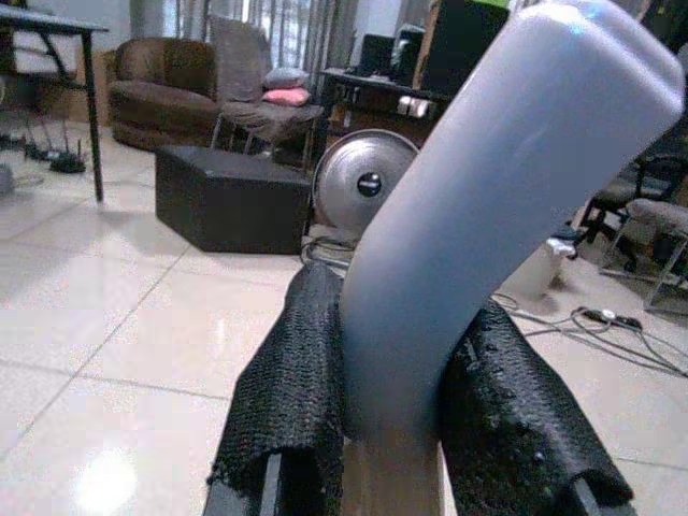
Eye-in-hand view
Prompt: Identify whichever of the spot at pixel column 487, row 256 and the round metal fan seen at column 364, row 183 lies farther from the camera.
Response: The round metal fan seen at column 364, row 183

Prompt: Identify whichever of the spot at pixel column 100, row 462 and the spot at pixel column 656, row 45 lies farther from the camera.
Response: The spot at pixel column 100, row 462

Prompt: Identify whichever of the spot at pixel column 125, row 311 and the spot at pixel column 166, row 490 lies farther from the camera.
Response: The spot at pixel column 125, row 311

